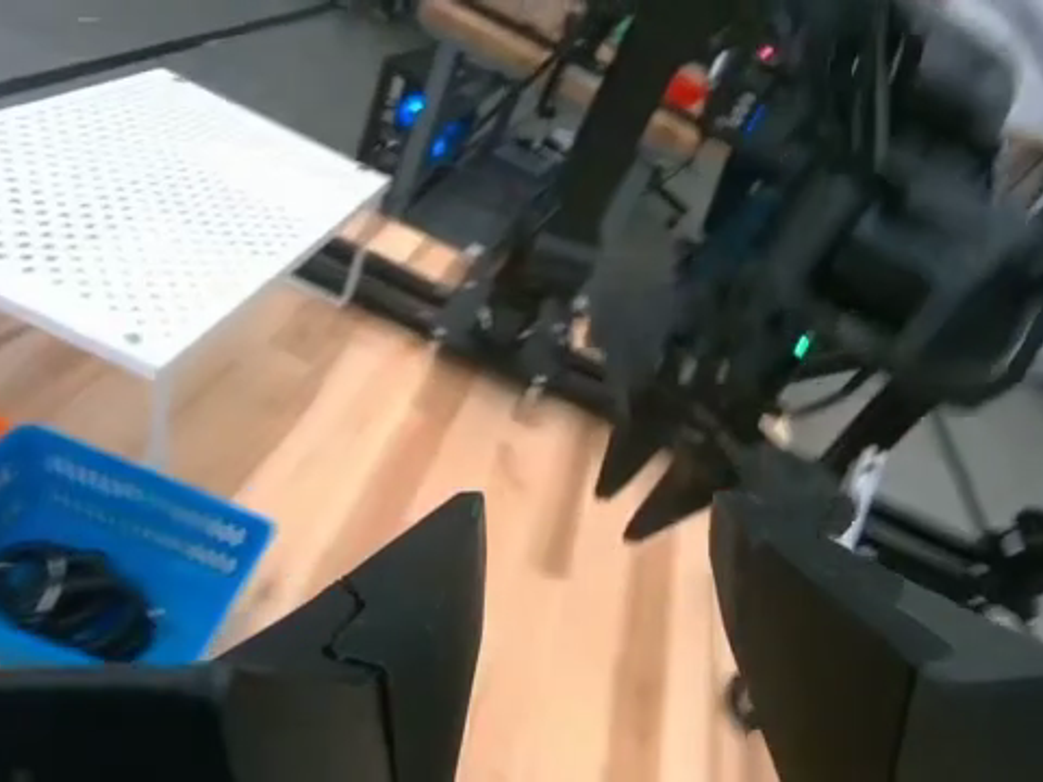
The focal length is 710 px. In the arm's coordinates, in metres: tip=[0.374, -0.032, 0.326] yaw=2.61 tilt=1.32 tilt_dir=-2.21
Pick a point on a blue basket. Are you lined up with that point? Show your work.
Blue basket: pixel (53, 492)
Spot straight below the gripper: below the image
Gap right in the image ≈ -0.199 m
Gap up in the image ≈ 0.226 m
Image right, in the arm's axes = (cos(yaw), sin(yaw)) = (cos(2.61), sin(2.61)) = (-0.862, 0.507)
Image up, in the arm's axes = (-sin(yaw), cos(yaw)) = (-0.507, -0.862)
Move = gap right × image right + gap up × image up = -0.199 × (-0.862, 0.507) + 0.226 × (-0.507, -0.862) = (0.057, -0.296) m
New position = tip + move = (0.374, -0.032) + (0.057, -0.296) = (0.431, -0.328) m
Distance to move = √(0.057² + (-0.296)²) = 0.301 m
Lined up (within 0.02 m)? 0.301 ≥ 0.02, so no
